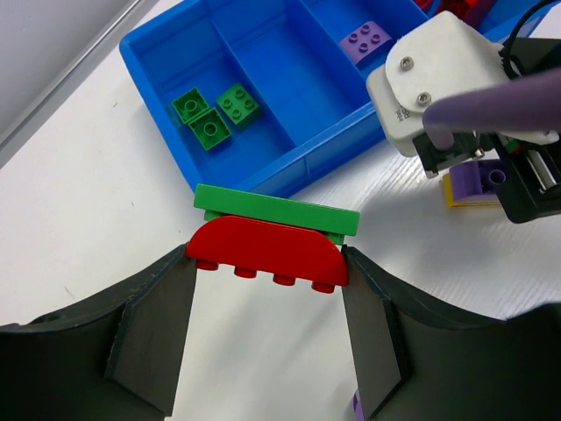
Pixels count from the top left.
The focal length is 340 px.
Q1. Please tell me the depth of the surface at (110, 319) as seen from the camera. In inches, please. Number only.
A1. 2.9

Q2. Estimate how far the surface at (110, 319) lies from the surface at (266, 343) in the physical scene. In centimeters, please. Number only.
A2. 25.6

